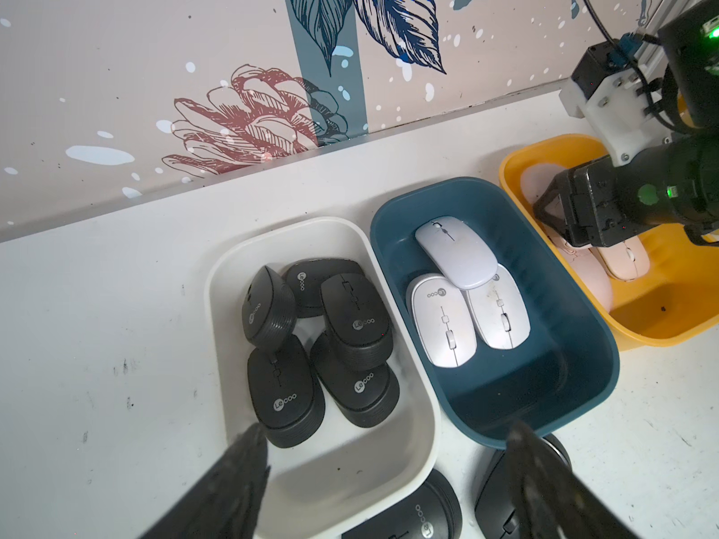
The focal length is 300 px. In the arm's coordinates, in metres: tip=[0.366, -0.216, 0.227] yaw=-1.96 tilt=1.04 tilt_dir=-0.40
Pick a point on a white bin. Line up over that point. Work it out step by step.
White bin: at (353, 466)
Spot straight below the gripper: (382, 457)
Offset right in the image ≈ -0.025 m
Offset up in the image ≈ -0.007 m
Image right, in the arm's axes = (cos(yaw), sin(yaw)) = (cos(-1.96), sin(-1.96)) = (-0.379, -0.925)
Image up, in the arm's axes = (-sin(yaw), cos(yaw)) = (0.925, -0.379)
Move = offset right × image right + offset up × image up = -0.025 × (-0.379, -0.925) + (-0.007) × (0.925, -0.379) = (0.003, 0.026) m
Goal = tip + move = (0.366, -0.216) + (0.003, 0.026) = (0.369, -0.190) m
Distance to move = √(0.003² + 0.026²) = 0.026 m
Lined up before moving (within 0.02 m)? 0.026 ≥ 0.02, so no
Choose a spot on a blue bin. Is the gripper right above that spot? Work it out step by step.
Blue bin: at (563, 373)
Spot straight below the gripper: (382, 457)
Offset right in the image ≈ 0.183 m
Offset up in the image ≈ 0.066 m
Image right, in the arm's axes = (cos(yaw), sin(yaw)) = (cos(-1.96), sin(-1.96)) = (-0.379, -0.925)
Image up, in the arm's axes = (-sin(yaw), cos(yaw)) = (0.925, -0.379)
Move = offset right × image right + offset up × image up = 0.183 × (-0.379, -0.925) + 0.066 × (0.925, -0.379) = (-0.008, -0.194) m
Goal = tip + move = (0.366, -0.216) + (-0.008, -0.194) = (0.358, -0.410) m
Distance to move = √((-0.008)² + (-0.194)²) = 0.194 m
Lined up (within 0.02 m)? 0.194 ≥ 0.02, so no
